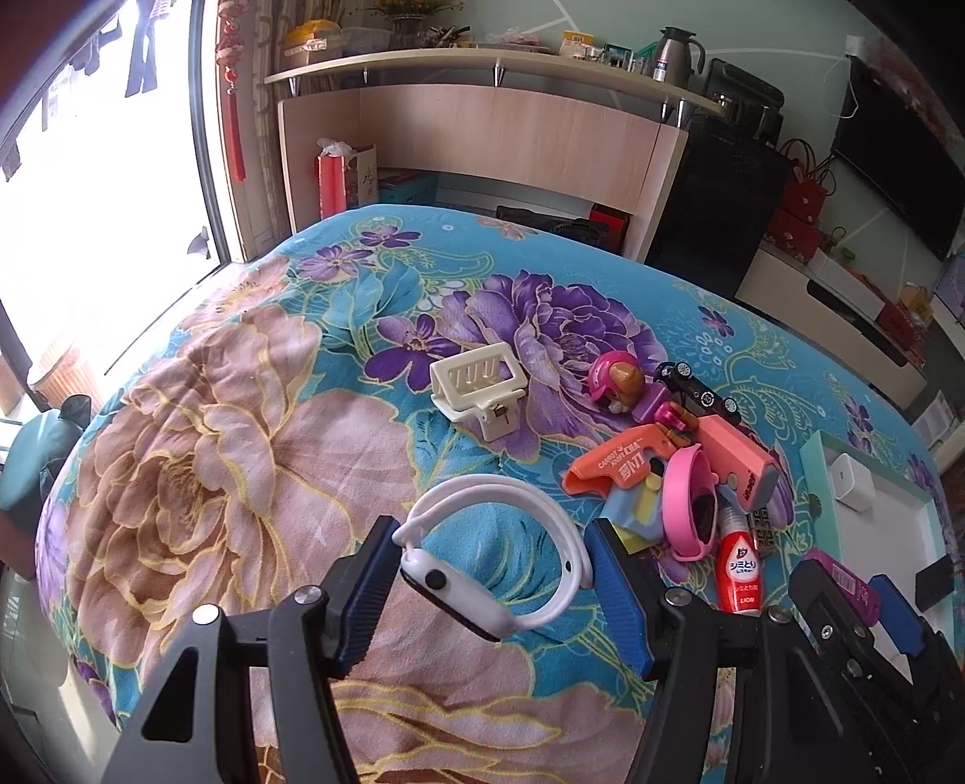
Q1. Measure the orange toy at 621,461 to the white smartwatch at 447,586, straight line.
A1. 5.2 inches

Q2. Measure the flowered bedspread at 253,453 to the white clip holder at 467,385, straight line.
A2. 5.2 inches

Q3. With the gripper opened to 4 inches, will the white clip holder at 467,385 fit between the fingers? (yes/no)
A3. Yes

